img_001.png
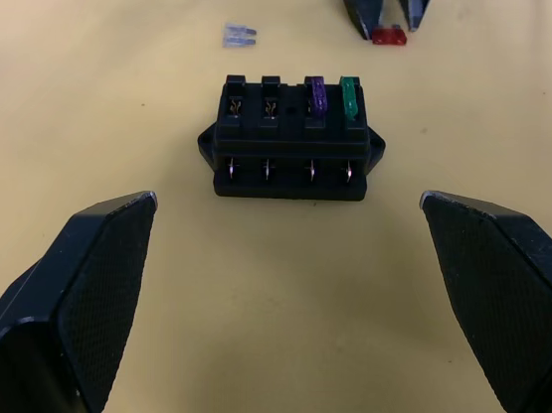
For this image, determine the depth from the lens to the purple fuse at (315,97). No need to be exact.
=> 0.16 meters.
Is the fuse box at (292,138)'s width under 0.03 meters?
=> No.
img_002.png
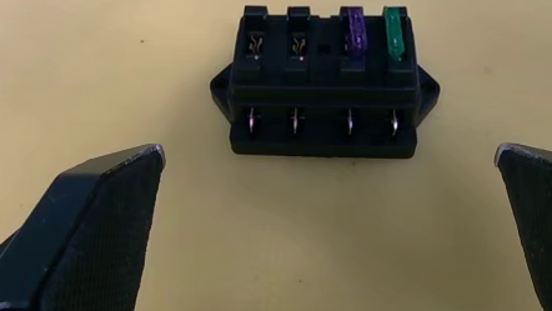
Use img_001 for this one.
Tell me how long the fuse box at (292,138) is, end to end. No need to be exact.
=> 0.08 meters.
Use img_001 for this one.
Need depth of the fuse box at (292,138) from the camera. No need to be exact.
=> 0.15 meters.
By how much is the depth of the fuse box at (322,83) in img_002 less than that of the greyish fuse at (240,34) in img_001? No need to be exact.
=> 0.08 meters.
